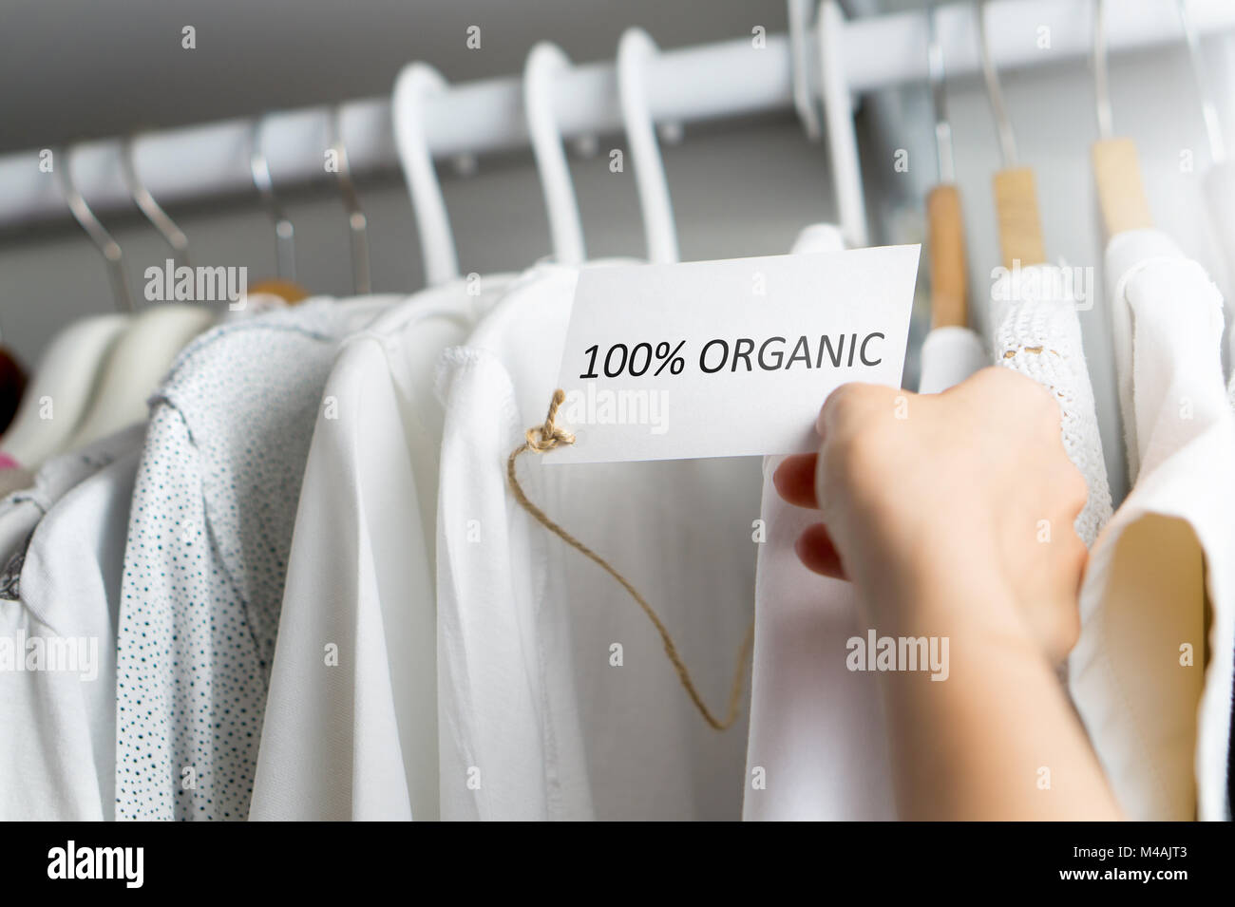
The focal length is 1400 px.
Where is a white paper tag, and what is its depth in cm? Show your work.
Location: (727, 349)
Opposite edges: (567, 394), (912, 301)
Apparent size = √((912 - 567)² + (394 - 301)²) = 357 px
Actual size ≈ 13.2 cm
Distance = focal length × actual size / apparent size = 1400 × 13.2 / 357 = 51.8 cm
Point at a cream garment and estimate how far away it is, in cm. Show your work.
Location: (811, 650)
Opposite edges: (797, 817), (836, 230)
Apparent size = √((836 - 797)² + (817 - 230)²) = 588 px
Actual size ≈ 21.3 cm
Distance = focal length × actual size / apparent size = 1400 × 21.3 / 588 = 50.7 cm
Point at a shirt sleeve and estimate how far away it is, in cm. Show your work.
Location: (180, 650)
Opposite edges: (164, 401), (190, 816)
Apparent size = √((190 - 164)² + (816 - 401)²) = 416 px
Actual size ≈ 17.9 cm
Distance = focal length × actual size / apparent size = 1400 × 17.9 / 416 = 60.2 cm
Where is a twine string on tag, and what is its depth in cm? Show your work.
Location: (566, 437)
Opposite edges: (526, 432), (736, 716)
Apparent size = √((736 - 526)² + (716 - 432)²) = 353 px
Actual size ≈ 13.7 cm
Distance = focal length × actual size / apparent size = 1400 × 13.7 / 353 = 54.3 cm
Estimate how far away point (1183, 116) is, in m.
0.915
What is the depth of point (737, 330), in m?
0.521
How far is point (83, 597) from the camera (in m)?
0.600
